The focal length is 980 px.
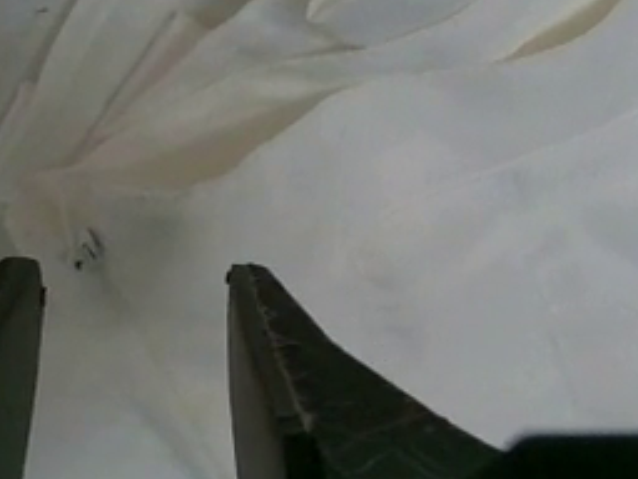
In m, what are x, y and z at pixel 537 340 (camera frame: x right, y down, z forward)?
(0.051, 0.023, 0.244)

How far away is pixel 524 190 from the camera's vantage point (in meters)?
0.21

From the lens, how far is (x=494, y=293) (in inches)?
9.06

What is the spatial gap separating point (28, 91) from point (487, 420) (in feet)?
0.47

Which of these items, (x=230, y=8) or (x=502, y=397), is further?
(x=502, y=397)

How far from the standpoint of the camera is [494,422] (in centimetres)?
25.7

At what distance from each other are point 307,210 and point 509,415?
9.3cm

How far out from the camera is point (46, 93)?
17.2 cm

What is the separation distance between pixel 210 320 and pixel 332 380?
105 mm

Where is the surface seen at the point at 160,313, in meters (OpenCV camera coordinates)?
(-0.032, 0.015, 0.198)

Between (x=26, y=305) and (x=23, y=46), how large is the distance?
0.05m

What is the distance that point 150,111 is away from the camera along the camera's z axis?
0.18m

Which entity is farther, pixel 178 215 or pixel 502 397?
pixel 502 397

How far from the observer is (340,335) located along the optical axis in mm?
218

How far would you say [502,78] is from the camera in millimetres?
194

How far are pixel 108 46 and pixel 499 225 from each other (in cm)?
9.5

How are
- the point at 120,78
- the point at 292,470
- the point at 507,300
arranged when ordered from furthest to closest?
the point at 507,300, the point at 120,78, the point at 292,470

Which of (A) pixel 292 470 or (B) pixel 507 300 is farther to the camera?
(B) pixel 507 300

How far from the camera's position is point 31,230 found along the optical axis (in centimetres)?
18.6

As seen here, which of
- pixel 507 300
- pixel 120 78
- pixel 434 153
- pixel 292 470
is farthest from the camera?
pixel 507 300

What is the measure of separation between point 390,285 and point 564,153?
4.5cm

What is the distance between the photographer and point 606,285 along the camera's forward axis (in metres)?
0.24

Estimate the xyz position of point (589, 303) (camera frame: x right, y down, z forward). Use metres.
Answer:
(0.062, 0.014, 0.242)
